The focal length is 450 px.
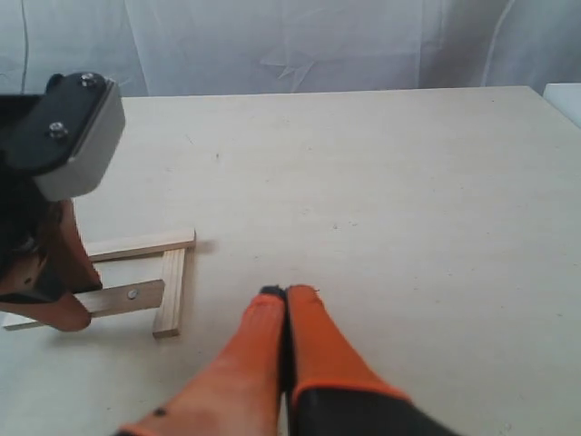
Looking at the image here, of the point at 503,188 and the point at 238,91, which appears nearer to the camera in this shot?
the point at 503,188

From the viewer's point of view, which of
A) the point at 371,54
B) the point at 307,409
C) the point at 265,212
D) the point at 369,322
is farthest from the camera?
the point at 371,54

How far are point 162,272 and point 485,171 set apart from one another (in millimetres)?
350

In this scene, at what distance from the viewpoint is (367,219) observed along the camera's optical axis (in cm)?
42.7

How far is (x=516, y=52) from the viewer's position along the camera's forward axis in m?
0.755

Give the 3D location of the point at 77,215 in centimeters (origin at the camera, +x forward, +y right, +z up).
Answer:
(44.4, -20.8, -1.5)

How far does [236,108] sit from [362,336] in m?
0.408

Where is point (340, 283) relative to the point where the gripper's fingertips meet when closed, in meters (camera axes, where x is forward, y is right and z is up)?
(0.241, 0.042, -0.036)

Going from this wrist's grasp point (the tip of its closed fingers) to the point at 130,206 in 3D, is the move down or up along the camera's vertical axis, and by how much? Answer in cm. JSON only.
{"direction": "up", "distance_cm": 2.5}

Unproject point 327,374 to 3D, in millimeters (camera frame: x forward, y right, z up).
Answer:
(76, 6, -29)

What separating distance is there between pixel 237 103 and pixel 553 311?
18.61 inches

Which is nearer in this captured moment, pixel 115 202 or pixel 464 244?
pixel 464 244

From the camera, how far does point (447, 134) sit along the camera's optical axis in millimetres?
555

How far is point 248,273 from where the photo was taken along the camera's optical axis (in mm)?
373

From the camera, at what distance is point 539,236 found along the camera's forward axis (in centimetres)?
40.1

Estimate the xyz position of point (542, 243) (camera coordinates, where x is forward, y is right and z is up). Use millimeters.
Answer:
(393, 220, -38)

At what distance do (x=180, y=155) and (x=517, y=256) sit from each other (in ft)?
1.214

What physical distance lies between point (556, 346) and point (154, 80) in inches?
28.19

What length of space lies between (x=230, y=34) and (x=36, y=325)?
1.831 ft

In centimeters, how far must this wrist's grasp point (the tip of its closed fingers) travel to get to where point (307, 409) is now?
5.2

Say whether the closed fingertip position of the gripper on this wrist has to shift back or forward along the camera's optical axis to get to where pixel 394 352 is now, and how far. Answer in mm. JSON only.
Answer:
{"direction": "forward", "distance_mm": 189}

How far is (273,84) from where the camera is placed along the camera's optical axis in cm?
79.2

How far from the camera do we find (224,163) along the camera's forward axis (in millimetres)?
516

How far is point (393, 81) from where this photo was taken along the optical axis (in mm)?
785

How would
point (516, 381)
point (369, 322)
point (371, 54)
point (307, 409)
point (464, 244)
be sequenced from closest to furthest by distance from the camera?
point (307, 409), point (516, 381), point (369, 322), point (464, 244), point (371, 54)

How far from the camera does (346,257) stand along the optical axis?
38.6 centimetres
